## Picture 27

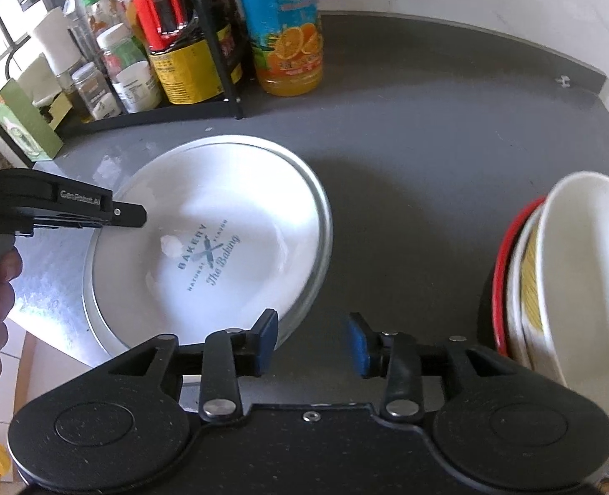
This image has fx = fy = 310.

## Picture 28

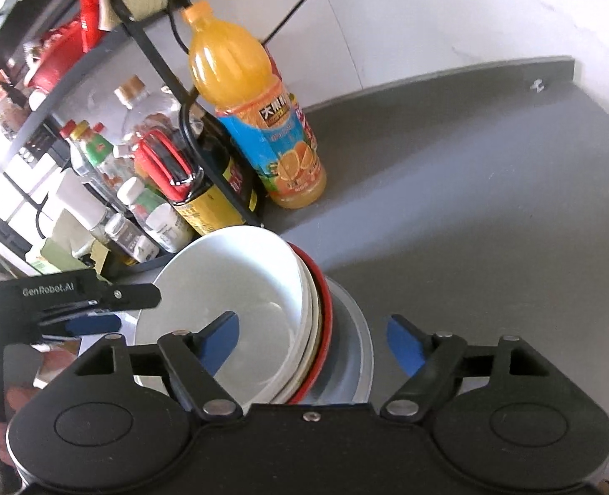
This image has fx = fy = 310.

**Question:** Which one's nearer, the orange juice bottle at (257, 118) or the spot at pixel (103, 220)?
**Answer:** orange juice bottle at (257, 118)

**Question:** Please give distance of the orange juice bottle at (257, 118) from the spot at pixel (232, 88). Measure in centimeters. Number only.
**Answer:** 4.1

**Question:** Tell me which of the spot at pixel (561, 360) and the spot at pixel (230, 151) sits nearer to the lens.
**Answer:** spot at pixel (561, 360)

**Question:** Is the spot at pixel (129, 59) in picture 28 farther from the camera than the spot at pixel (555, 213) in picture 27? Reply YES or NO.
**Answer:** YES

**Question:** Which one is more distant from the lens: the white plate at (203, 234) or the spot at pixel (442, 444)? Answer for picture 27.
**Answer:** white plate at (203, 234)

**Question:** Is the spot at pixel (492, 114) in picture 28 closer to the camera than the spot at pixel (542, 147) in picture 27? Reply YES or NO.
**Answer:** NO

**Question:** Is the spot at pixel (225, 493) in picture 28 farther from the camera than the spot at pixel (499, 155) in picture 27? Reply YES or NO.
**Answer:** NO

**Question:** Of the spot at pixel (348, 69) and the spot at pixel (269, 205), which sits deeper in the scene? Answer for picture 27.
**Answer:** spot at pixel (348, 69)

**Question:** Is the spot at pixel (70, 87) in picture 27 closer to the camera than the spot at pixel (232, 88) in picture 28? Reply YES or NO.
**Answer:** NO

